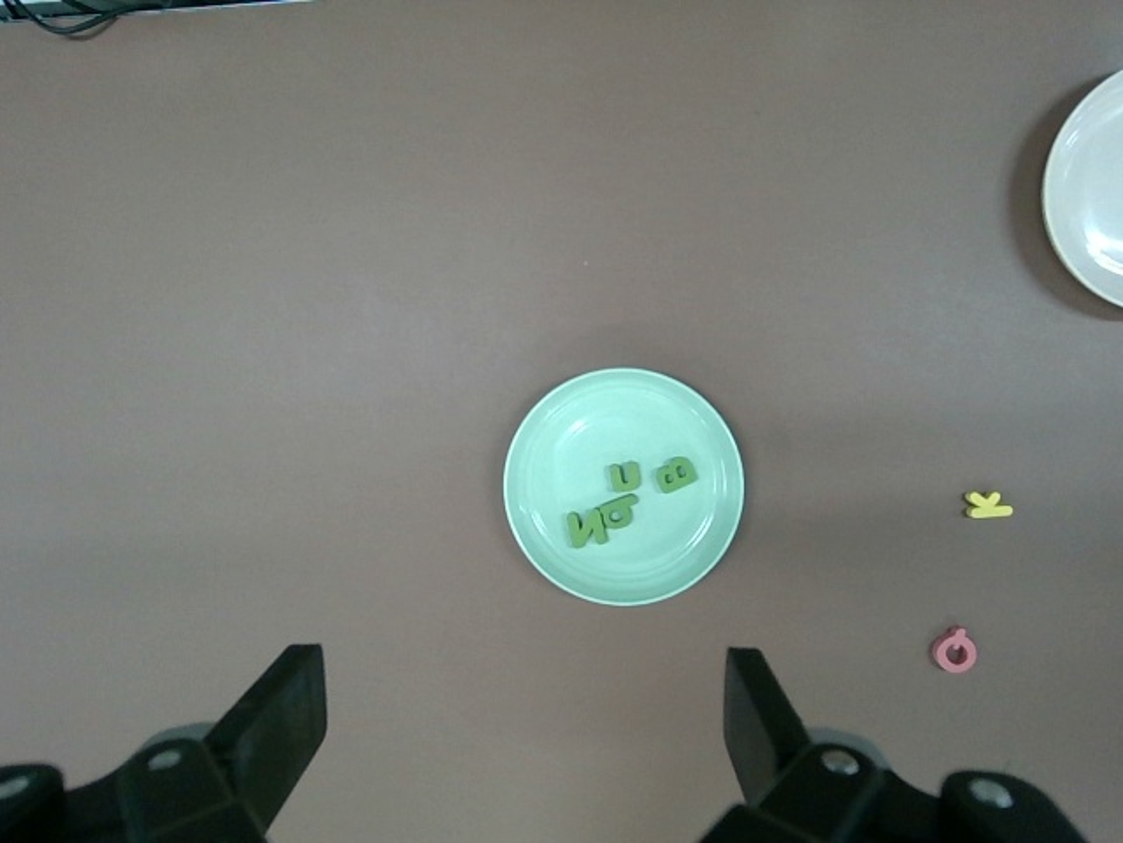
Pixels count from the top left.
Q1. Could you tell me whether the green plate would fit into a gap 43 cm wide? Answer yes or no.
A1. Yes.

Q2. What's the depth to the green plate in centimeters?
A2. 59.3

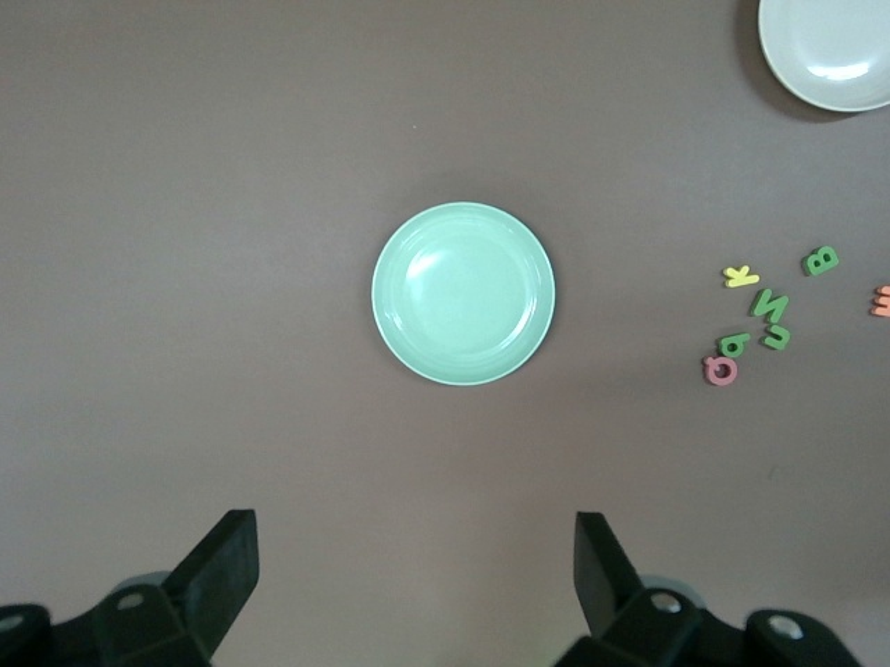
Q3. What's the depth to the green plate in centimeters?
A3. 60.9

